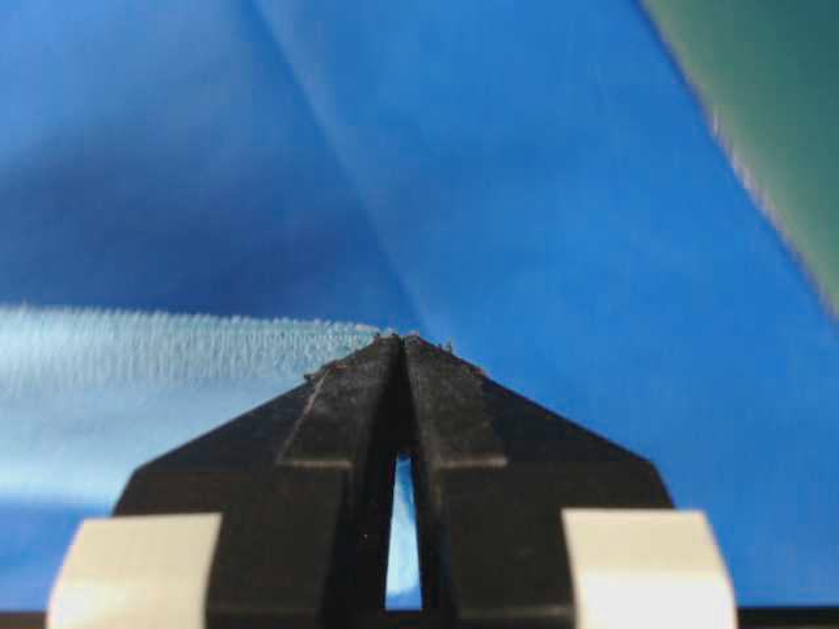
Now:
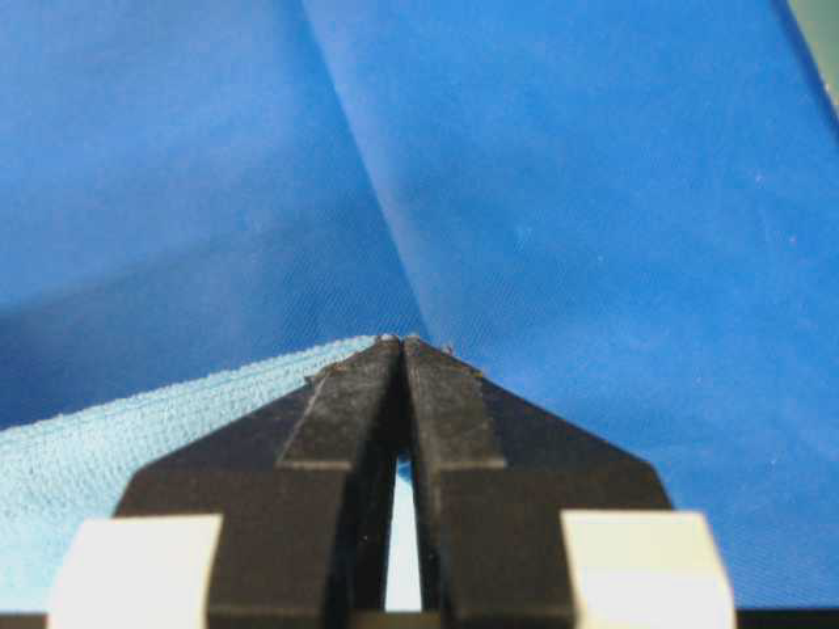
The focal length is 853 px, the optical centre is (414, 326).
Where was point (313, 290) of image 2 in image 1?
[242, 177]
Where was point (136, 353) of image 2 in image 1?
[118, 235]
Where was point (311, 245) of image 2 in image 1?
[237, 146]
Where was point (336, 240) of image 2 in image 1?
[255, 141]
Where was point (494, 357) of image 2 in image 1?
[380, 208]
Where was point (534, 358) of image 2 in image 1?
[409, 205]
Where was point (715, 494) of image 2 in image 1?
[551, 283]
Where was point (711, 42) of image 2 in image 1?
out of view
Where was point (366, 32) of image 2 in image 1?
out of view
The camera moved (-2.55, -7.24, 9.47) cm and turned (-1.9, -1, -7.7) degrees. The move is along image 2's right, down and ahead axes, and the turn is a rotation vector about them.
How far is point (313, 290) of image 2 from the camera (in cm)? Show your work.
Same point in image 1: (242, 177)
Lens distortion: small
Corrected for the turn = (242, 177) rotated by (1.9, 1, 7.7) degrees = (280, 127)
Parallax in y = 127 - 290 = -163 px
Pixels from centre = 127 - 326 = -199 px
Depth = (focal length · move down - pixels from centre · move ahead) / parallax = (853 · (-7.24) - (-199) · 9.47) / (-163) = (-6175.72 - (-1884.53)) / (-163) = -4291.19 / (-163) = 26.3 cm
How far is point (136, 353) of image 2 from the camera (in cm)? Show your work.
Same point in image 1: (118, 235)
Lens distortion: small
Corrected for the turn = (118, 235) rotated by (1.9, 1, 7.7) degrees = (150, 169)
Parallax in y = 169 - 353 = -184 px
Pixels from centre = 169 - 326 = -157 px
Depth = (focal length · move down - pixels from centre · move ahead) / parallax = (853 · (-7.24) - (-157) · 9.47) / (-184) = (-6175.72 - (-1486.79)) / (-184) = -4688.93 / (-184) = 25.5 cm
